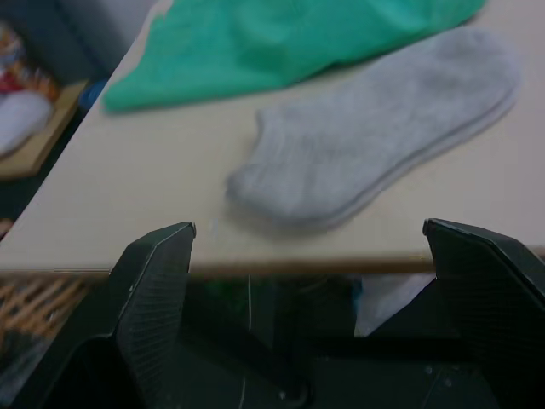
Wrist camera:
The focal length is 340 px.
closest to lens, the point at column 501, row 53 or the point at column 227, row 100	the point at column 501, row 53
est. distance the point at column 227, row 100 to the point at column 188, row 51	109mm
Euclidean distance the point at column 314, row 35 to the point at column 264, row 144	114mm
